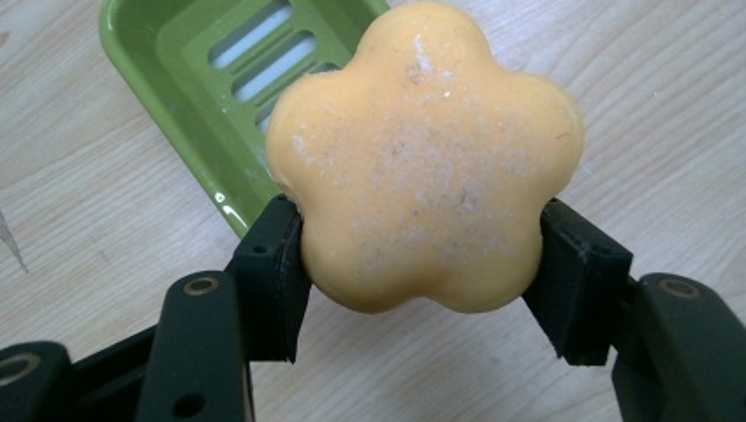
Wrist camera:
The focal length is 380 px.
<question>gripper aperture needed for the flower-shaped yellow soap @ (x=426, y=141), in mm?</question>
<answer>Looks like 65mm.</answer>
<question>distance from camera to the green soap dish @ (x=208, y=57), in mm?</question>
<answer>I'd estimate 161mm.</answer>
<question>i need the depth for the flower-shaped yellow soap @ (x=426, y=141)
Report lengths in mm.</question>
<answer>Roughly 75mm from the viewpoint.</answer>
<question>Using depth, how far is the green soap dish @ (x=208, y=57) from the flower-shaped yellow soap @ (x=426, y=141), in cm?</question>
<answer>roughly 12.8cm</answer>
